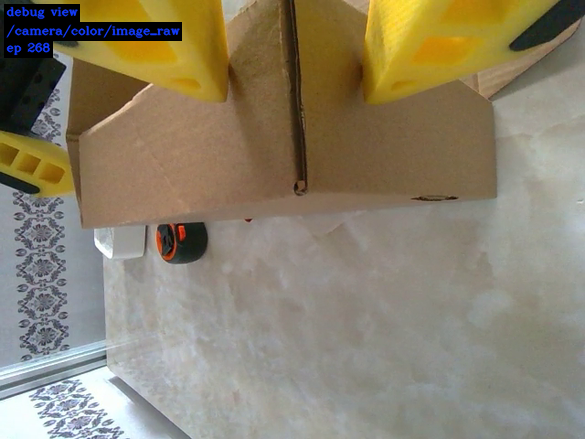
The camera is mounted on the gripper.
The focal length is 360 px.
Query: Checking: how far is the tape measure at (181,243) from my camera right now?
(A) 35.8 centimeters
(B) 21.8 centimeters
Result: (A) 35.8 centimeters
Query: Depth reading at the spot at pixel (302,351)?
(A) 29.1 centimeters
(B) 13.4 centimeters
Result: (A) 29.1 centimeters
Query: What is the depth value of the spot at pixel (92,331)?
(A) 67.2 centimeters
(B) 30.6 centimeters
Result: (A) 67.2 centimeters
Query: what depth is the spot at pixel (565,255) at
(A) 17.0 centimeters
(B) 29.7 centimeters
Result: (A) 17.0 centimeters
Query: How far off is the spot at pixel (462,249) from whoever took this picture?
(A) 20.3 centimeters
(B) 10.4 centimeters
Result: (A) 20.3 centimeters
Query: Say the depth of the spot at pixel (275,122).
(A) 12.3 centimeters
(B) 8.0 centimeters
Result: (B) 8.0 centimeters
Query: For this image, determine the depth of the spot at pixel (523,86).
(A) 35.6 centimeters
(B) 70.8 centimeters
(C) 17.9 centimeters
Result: (C) 17.9 centimeters
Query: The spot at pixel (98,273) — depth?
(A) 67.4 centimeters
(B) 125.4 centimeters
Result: (A) 67.4 centimeters
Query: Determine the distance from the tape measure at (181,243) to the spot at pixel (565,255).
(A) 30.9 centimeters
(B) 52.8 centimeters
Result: (A) 30.9 centimeters
